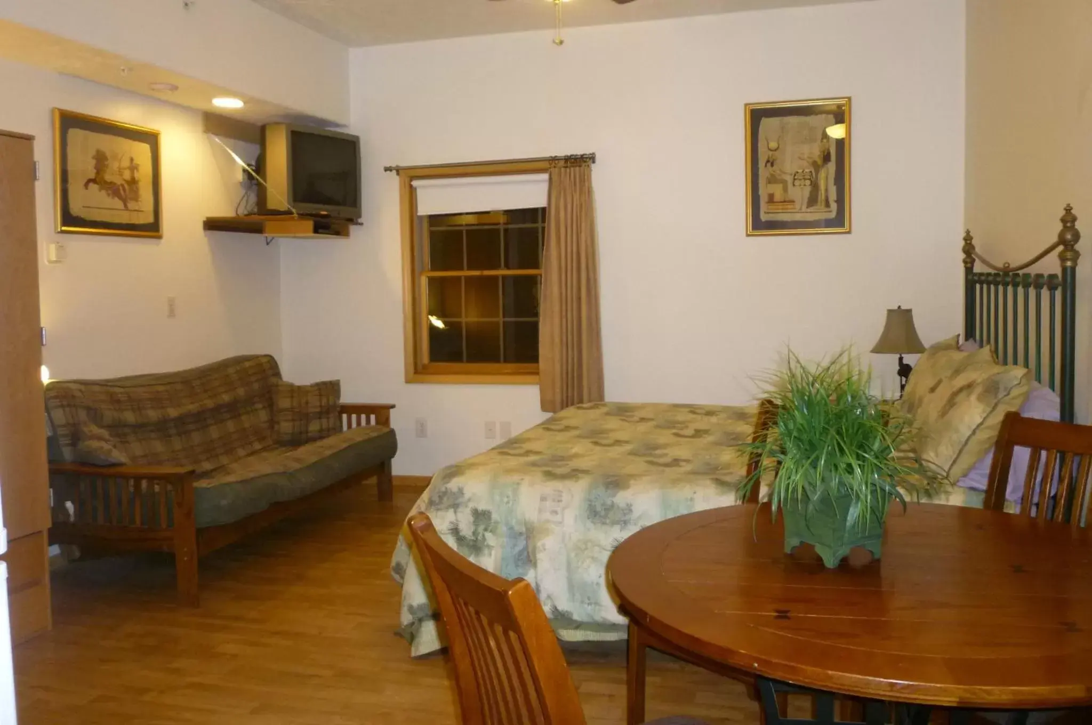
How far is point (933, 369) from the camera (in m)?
3.43
